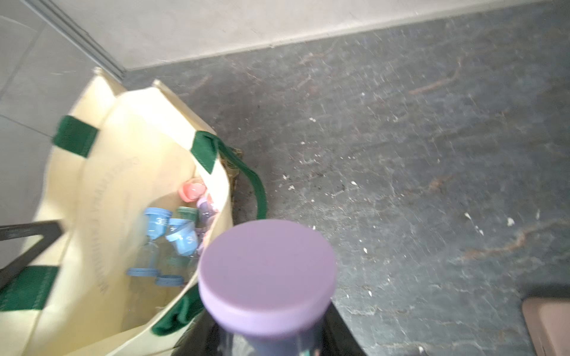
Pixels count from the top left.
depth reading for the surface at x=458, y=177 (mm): 316
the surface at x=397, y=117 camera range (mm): 372
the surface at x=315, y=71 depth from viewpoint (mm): 455
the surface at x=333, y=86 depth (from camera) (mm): 431
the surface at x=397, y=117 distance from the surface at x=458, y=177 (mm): 133
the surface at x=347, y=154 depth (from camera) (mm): 376
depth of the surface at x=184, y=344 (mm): 64
